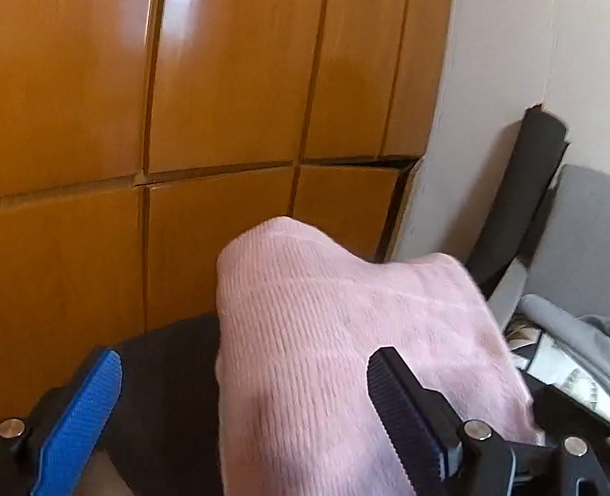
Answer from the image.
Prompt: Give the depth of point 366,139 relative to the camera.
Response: About 102.9 cm.

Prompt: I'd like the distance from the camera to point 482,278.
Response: About 114.1 cm.

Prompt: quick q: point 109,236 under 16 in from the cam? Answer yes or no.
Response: No.

